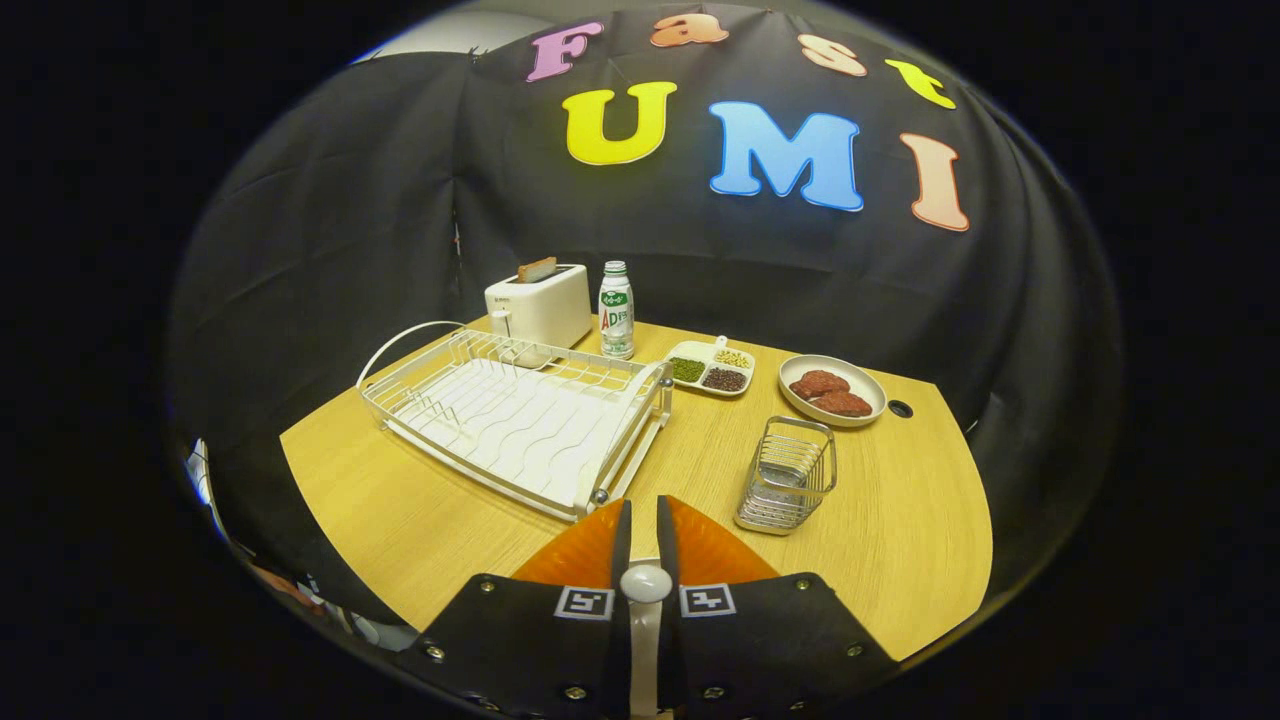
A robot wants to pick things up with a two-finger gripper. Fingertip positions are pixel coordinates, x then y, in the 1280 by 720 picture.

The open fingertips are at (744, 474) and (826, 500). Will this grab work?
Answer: Yes

